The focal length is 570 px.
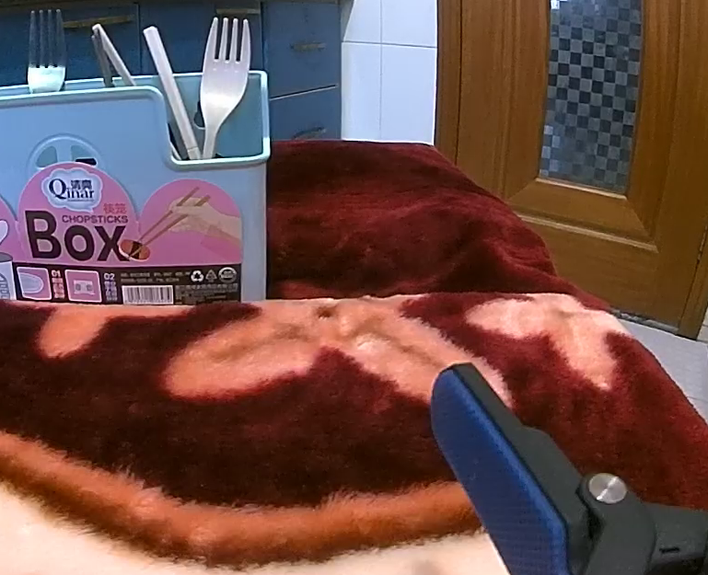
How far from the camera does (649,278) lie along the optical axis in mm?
1388

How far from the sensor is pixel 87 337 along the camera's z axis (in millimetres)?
233

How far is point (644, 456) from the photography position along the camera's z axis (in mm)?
188

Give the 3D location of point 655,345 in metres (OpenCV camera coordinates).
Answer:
(0.816, 0.175, 1.352)

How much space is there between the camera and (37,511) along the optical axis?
0.15 metres

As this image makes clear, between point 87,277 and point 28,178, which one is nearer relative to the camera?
point 28,178

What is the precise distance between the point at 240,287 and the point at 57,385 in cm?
10.9

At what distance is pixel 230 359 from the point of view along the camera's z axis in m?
0.23

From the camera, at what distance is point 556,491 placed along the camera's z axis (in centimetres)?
8.0

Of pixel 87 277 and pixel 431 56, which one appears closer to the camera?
pixel 87 277

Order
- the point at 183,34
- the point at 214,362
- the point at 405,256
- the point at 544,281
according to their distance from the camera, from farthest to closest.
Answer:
the point at 183,34 → the point at 405,256 → the point at 544,281 → the point at 214,362

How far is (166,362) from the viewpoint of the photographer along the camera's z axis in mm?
224

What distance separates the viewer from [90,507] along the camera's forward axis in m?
0.15

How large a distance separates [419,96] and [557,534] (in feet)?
5.04

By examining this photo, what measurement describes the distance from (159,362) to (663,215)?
142.3 cm

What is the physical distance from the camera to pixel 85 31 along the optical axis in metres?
0.76

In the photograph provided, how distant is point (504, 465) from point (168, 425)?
0.14 meters

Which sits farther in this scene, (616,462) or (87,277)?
(87,277)

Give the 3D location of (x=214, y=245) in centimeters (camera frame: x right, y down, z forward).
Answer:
(-6.7, -2.0, 26.7)

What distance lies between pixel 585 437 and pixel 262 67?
3.954 ft

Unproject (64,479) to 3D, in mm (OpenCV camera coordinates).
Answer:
(-89, 66, 160)

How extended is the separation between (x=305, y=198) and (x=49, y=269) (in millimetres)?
207

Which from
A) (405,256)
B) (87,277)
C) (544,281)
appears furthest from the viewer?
(405,256)
